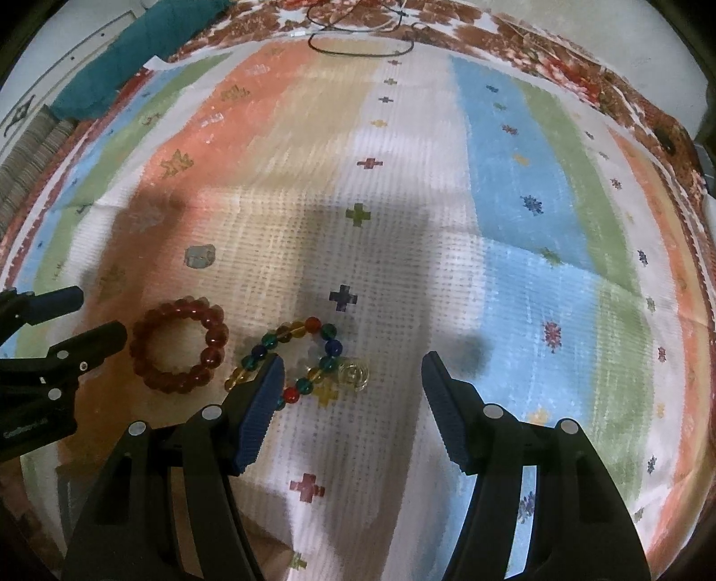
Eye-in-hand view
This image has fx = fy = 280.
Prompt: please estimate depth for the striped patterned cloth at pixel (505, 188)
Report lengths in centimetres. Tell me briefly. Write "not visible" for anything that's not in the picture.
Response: The depth of the striped patterned cloth at pixel (505, 188) is 19.5 cm.

